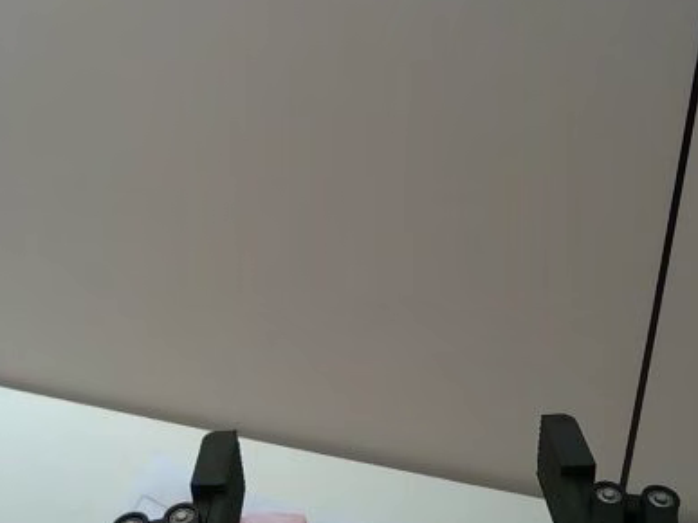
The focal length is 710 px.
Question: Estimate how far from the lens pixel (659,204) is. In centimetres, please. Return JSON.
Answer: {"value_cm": 40.3}

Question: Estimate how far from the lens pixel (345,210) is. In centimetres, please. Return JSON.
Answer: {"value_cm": 46.6}

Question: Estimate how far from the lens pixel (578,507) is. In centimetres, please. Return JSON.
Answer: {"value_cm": 14.1}

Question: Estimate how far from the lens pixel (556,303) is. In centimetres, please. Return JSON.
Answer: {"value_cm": 43.7}

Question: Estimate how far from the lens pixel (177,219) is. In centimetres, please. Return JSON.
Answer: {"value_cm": 51.0}

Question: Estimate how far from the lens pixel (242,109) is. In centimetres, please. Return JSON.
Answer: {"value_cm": 47.2}

